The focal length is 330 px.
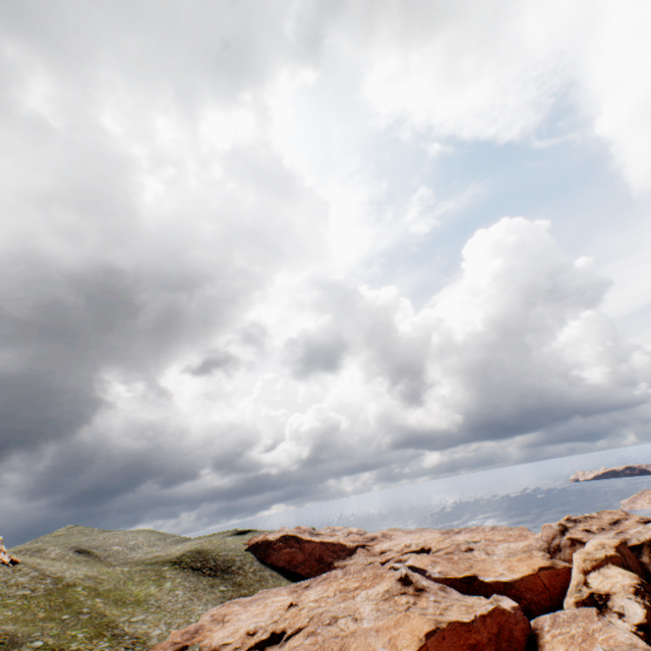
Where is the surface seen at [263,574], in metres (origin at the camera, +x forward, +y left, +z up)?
(67.56, 12.77, -51.62)

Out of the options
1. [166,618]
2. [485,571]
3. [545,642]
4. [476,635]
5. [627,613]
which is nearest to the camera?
[476,635]

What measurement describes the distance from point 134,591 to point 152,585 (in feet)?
10.1

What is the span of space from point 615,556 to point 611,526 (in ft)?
84.0

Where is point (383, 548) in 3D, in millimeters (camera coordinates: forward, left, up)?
(78688, -14139, -53975)

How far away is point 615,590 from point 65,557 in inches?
4248

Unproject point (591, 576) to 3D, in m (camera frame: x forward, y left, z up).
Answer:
(50.44, -41.22, -38.85)

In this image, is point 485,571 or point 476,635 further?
point 485,571

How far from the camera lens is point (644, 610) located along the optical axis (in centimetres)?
4241

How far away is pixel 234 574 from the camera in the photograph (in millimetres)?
64875

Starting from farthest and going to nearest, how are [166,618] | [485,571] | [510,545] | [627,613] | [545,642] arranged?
[510,545]
[485,571]
[166,618]
[627,613]
[545,642]

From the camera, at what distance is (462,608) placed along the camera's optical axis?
141ft

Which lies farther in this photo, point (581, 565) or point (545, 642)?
point (581, 565)

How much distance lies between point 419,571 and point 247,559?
121ft

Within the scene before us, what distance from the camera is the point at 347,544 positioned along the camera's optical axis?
7906cm

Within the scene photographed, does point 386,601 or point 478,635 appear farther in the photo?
point 386,601

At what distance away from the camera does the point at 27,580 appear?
5572cm

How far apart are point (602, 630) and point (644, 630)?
12.5 m

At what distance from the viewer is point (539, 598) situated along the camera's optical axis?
51406 millimetres

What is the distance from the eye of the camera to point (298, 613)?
44.4 m

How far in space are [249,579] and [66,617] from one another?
96.0 ft

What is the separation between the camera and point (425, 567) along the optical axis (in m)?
59.1

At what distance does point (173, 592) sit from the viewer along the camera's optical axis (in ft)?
189
